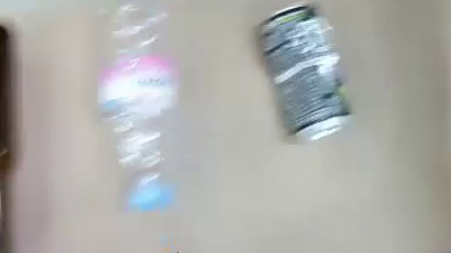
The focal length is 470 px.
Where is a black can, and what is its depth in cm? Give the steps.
Pixel: (305, 72)
Endpoints: (271, 83), (339, 61)
Span in pixels = sqrt((339 - 271)^2 + (83 - 61)^2) = 71 px
Real span: about 6.4 cm
Depth = focal length * real span / span in pixels = 470 * 6.4 / 71 = 42.4 cm
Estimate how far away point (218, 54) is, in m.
0.42
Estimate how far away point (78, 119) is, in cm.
37.1
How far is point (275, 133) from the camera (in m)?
0.42
